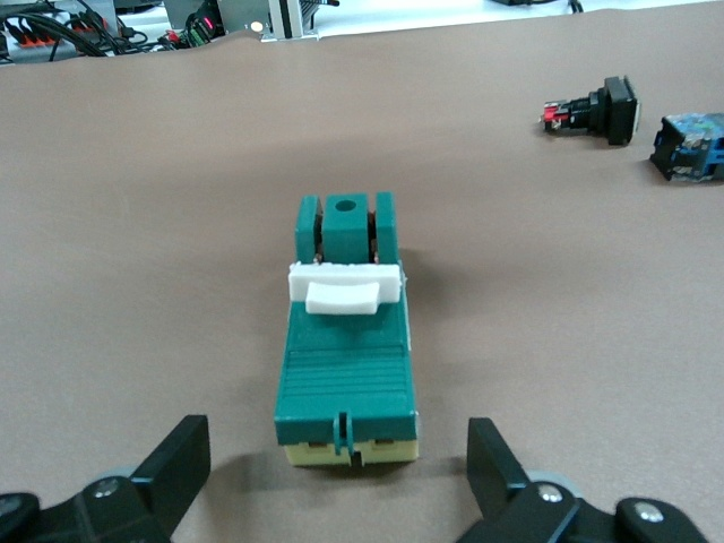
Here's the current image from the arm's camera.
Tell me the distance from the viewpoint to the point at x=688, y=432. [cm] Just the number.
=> 15.2
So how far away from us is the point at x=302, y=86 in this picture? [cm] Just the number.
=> 46.4
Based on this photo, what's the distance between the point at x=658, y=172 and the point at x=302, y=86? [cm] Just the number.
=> 34.2
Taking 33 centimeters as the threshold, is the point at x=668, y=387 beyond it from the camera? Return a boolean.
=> False
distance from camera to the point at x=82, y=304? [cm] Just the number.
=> 22.4
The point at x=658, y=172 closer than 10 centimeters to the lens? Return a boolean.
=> False
